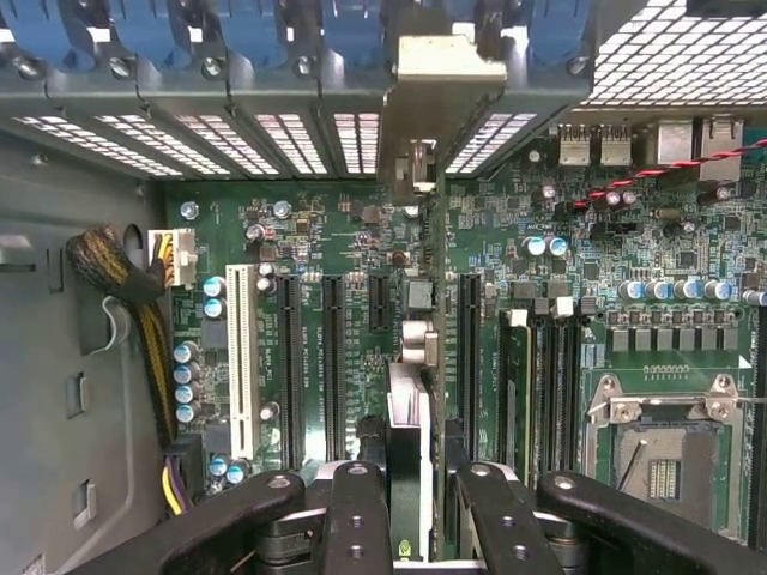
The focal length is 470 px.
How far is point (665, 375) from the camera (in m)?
0.222
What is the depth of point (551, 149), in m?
0.207
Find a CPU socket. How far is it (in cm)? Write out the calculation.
Location: (671, 460)
Endpoints: (583, 448), (742, 455)
Size in pixels = √((742 - 583)² + (455 - 448)²) = 159 px
Actual size ≈ 7.8 cm
Distance from the camera = focal length · actual size / size in pixels = 470 · 7.8 / 159 = 23.1 cm
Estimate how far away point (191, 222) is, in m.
0.212
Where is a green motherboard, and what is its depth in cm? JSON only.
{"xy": [349, 240], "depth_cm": 21.5}
